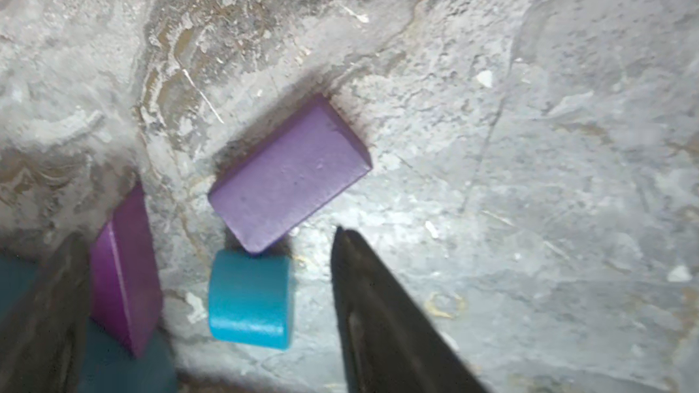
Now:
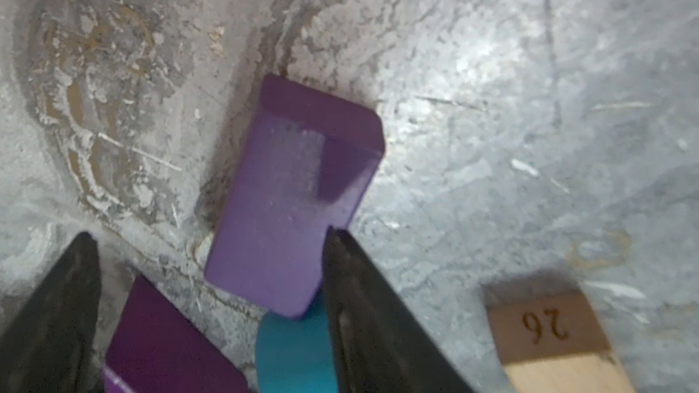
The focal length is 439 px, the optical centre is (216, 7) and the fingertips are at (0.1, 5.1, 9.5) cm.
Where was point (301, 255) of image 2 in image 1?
[279, 217]
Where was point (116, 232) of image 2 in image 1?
[144, 143]
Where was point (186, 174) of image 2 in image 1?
[225, 127]
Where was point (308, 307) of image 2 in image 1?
[262, 250]
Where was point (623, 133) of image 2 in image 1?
[491, 234]
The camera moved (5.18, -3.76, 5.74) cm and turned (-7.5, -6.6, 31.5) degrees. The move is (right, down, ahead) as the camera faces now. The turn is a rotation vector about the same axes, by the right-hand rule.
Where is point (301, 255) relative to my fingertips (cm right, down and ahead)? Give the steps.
Match in image 1: (279, 217)
Lens distortion: small
Without the rotation = (279, 217) rotated by (7.5, 6.6, -31.5) degrees = (411, 84)
Disparity in y = 84 - 255 = -171 px
Pixels from centre = 84 - 7 = 77 px
Depth = (focal length * move down - pixels from centre * move ahead) / disparity = (439 * (-3.76) - 77 * 5.74) / (-171) = (-1650.64 - 441.98) / (-171) = -2092.62 / (-171) = 12.2 cm
Right of the camera ≈ 2.4 cm
Down from the camera ≈ 6.4 cm
Offset = (right, down, depth) - fingertips = (2.4, 6.4, 12.2) - (0.1, 5.1, 9.5) = (2.3, 1.3, 2.7) cm
Would closing now pinch that exact spot? no
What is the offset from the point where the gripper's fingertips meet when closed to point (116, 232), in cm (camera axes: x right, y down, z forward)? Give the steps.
Match in image 1: (144, 143)
Lens distortion: small
Without the rotation = (144, 143) rotated by (7.5, 6.6, -31.5) degrees = (258, 88)
Disparity in y = 88 - 232 = -144 px
Pixels from centre = 88 - 7 = 81 px
Depth = (focal length * move down - pixels from centre * move ahead) / disparity = (439 * (-3.76) - 81 * 5.74) / (-144) = (-1650.64 - 464.94) / (-144) = -2115.58 / (-144) = 14.7 cm
Right of the camera ≈ -3.3 cm
Down from the camera ≈ 7.0 cm
Offset = (right, down, depth) - fingertips = (-3.3, 7.0, 14.7) - (0.1, 5.1, 9.5) = (-3.4, 1.9, 5.2) cm
Would closing now pinch that exact spot? no
